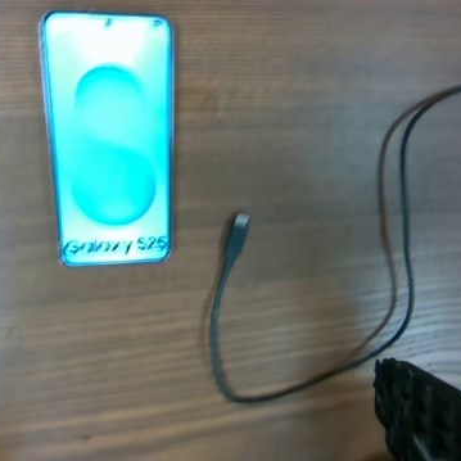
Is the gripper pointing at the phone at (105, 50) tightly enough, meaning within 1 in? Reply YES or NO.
NO
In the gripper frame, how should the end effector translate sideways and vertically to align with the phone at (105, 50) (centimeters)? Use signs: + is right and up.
[-4.6, 6.2]
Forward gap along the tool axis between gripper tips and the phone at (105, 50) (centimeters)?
17.8
